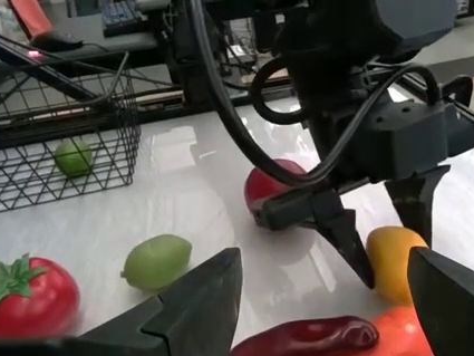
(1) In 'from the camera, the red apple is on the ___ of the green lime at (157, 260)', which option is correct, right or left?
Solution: Right
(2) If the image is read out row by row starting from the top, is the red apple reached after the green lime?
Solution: No
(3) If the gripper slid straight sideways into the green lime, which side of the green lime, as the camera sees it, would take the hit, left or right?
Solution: Right
